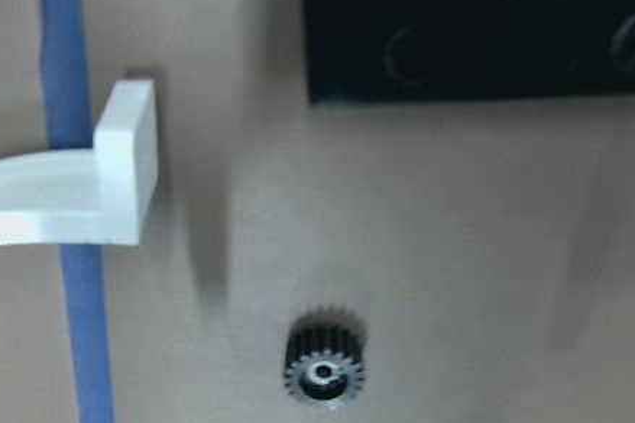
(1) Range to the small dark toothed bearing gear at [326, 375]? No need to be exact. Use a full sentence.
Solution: From the viewpoint of this photo, the small dark toothed bearing gear at [326, 375] is 18 cm away.
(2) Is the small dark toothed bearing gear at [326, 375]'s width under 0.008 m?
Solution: No
